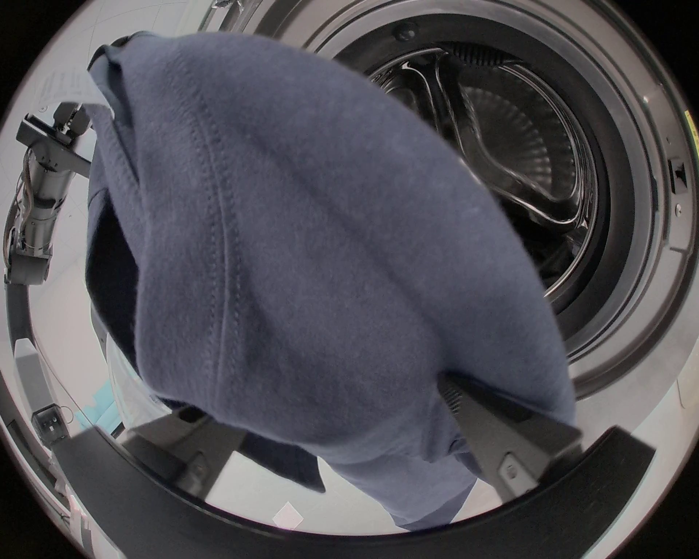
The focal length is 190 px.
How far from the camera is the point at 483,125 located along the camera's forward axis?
22.2 cm

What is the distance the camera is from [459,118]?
23.7 cm

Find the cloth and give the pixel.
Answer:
(306, 247)

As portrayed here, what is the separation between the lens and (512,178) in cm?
24.2

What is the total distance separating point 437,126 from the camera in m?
0.264

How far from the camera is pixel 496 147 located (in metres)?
0.230

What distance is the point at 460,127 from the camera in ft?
0.801
